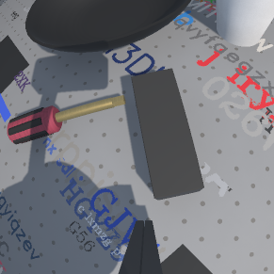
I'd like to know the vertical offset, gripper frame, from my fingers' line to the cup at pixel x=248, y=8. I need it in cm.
Up by 14.2 cm
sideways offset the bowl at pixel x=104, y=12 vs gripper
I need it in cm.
Left by 5.6 cm
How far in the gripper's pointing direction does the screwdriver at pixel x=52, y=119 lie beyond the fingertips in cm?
6.7 cm
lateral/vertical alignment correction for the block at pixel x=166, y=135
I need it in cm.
Right by 1.3 cm, up by 4.4 cm
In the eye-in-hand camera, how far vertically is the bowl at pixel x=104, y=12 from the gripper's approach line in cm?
Up by 15.2 cm
